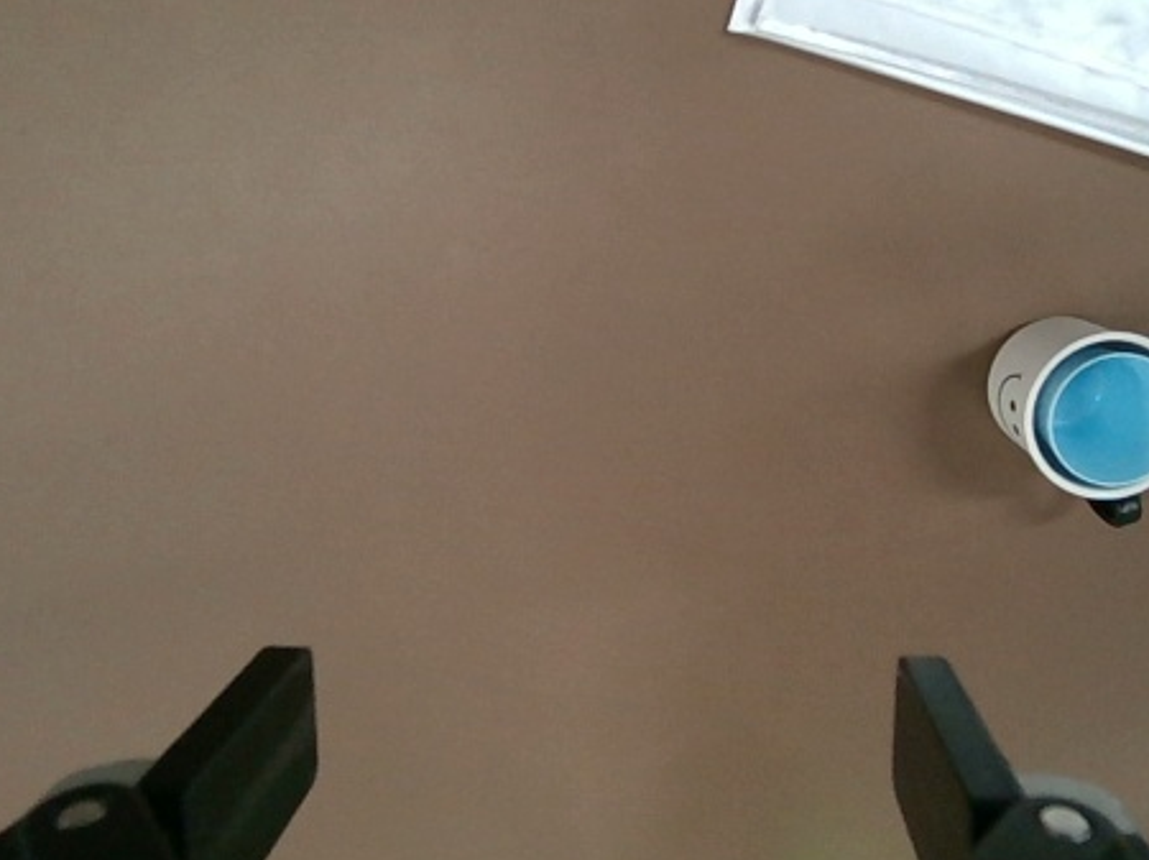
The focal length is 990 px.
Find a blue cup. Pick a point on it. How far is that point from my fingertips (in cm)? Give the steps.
Where the fingertips would meet: pixel (607, 703), depth ≈ 16.4 cm
Blue cup: pixel (1111, 407), depth ≈ 54.8 cm
Ahead = object depth - fingertip depth = 54.8 - 16.4 = 38.4 cm
Right of the fingertips ≈ 25.6 cm
Down from the fingertips ≈ -1.9 cm
Straight-line distance = √(ahead² + right² + down²) = √(38.4² + 25.6² + (-1.9)²) = 46.2 cm
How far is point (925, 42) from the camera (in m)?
0.592
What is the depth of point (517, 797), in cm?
68.3
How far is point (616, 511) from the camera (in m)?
0.648
